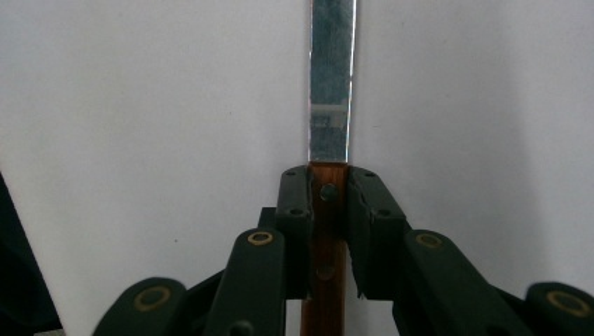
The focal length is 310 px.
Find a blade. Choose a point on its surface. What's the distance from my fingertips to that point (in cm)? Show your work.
Where the fingertips would meet: at (320, 191), depth ≈ 11.2 cm
Blade: at (331, 77), depth ≈ 8.5 cm
Forward = object depth - fingertip depth = 8.5 - 11.2 = -2.7 cm
Right of the fingertips ≈ 0.1 cm
Down from the fingertips ≈ -3.4 cm
Distance = sqrt(forward^2 + right^2 + down^2) = sqrt((-2.7)^2 + 0.1^2 + (-3.4)^2) = 4.3 cm
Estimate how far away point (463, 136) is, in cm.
10.1
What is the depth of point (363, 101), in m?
0.093
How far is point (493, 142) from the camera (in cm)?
10.1
